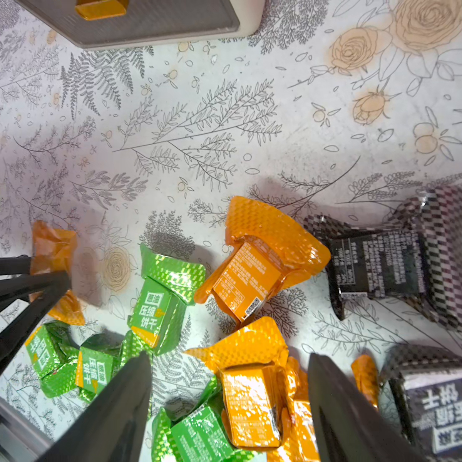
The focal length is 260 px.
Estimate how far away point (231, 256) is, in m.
0.180
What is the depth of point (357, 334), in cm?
15.9
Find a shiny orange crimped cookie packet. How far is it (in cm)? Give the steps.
Position in the image: (278, 255)
Edges: (234, 319), (287, 215)
Size in pixels = sqrt((287 - 234)^2 + (319 - 215)^2) = 117 px
Physical size ≈ 7.4 cm
Depth = focal length * physical size / size in pixels = 260 * 7.4 / 117 = 16.4 cm
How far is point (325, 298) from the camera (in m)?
0.169
